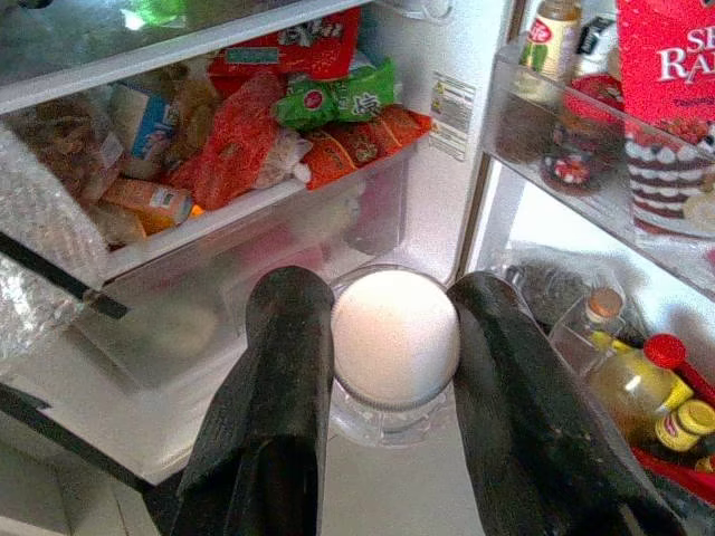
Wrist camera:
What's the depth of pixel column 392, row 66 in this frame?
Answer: 20.1 in
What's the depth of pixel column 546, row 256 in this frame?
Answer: 23.0 in
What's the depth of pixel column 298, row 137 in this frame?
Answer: 20.9 in
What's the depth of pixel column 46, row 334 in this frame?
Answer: 9.8 in
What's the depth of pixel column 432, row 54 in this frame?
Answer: 20.9 in
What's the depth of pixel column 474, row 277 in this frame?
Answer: 3.7 in
